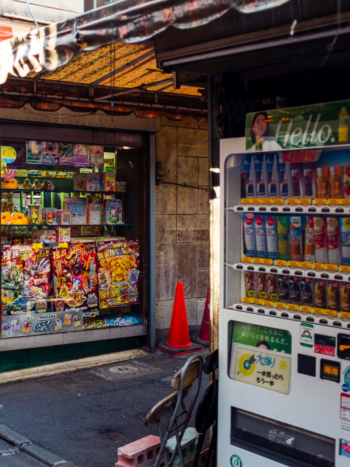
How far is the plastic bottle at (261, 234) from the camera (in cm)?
432.8
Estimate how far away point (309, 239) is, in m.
4.09
